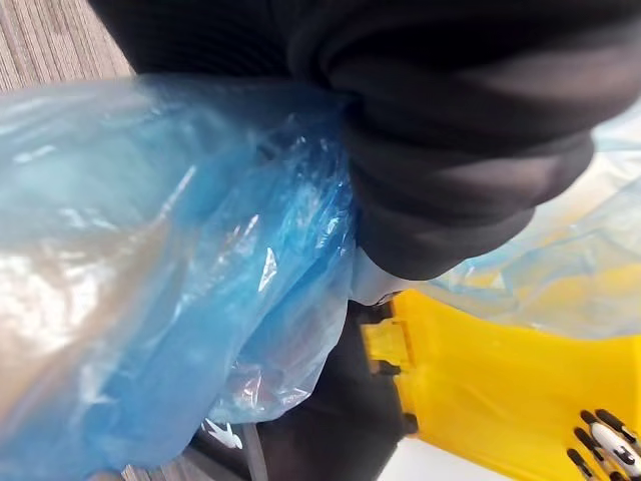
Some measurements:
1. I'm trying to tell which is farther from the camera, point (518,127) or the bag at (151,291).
the bag at (151,291)
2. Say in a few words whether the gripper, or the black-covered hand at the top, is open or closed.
Closed, it seems
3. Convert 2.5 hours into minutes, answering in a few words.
150 minutes
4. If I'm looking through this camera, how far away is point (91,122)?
around 9.1 cm
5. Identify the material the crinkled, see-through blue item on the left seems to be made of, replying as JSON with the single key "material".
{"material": "thin plastic film"}
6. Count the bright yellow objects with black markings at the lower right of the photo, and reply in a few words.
One
